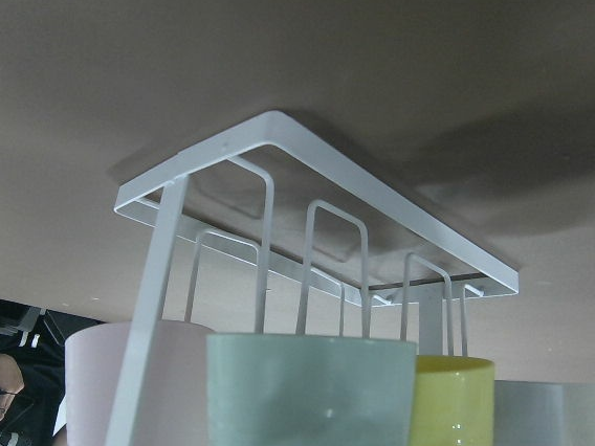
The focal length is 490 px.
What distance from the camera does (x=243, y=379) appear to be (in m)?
0.150

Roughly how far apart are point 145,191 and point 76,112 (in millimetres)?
50

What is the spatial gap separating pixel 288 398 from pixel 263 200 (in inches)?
5.53

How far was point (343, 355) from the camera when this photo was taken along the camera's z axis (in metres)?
0.144

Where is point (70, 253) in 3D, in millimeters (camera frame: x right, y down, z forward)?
(-196, 27, 422)

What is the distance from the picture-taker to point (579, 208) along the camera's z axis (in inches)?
9.02

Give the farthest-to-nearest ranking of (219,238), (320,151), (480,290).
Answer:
(480,290)
(219,238)
(320,151)

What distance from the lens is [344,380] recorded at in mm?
144

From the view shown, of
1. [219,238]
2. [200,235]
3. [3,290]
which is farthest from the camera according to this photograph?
[3,290]

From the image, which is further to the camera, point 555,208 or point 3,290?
point 3,290

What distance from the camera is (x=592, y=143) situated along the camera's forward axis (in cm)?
18.1

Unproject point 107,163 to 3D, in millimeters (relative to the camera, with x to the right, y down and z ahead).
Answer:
(-96, -30, 249)

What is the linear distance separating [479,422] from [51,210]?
0.932 ft

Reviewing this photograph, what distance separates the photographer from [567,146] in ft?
0.604

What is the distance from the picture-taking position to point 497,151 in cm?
19.3

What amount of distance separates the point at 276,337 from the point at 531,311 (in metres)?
0.341

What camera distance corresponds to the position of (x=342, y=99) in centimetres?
17.5

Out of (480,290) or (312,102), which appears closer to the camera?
(312,102)

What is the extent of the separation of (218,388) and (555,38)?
0.147 meters

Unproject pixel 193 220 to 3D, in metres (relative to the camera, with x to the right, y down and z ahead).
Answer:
(-0.065, -0.002, 0.304)

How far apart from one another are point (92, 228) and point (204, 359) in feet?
0.538

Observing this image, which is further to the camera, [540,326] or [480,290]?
[540,326]

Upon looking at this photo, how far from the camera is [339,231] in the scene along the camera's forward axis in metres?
0.296
